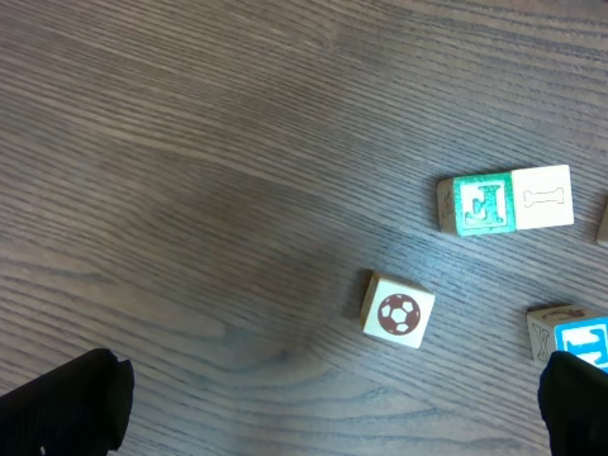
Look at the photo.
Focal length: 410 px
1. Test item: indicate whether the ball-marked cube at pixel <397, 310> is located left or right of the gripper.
right
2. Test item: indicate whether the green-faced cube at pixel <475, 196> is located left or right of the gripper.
right
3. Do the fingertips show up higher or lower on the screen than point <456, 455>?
Higher
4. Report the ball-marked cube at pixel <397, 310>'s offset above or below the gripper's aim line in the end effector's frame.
2.3 inches down
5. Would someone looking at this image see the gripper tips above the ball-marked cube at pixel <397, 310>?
No
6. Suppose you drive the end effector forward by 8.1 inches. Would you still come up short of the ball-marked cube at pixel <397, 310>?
No
